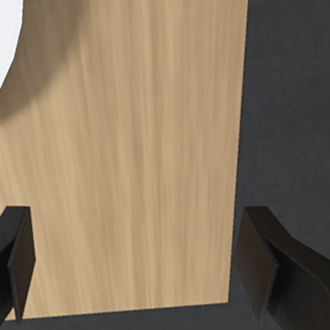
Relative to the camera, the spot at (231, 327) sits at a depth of 10 inches.
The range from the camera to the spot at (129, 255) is 9 inches.
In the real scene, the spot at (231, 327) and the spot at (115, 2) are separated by 8 inches, point to point.
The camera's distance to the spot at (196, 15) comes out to 7 inches.
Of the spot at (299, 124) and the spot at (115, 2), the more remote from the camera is the spot at (299, 124).
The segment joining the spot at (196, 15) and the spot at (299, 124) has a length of 3 inches.
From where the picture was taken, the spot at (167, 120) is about 7 inches away.
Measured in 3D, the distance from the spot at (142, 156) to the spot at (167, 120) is 1 inch.
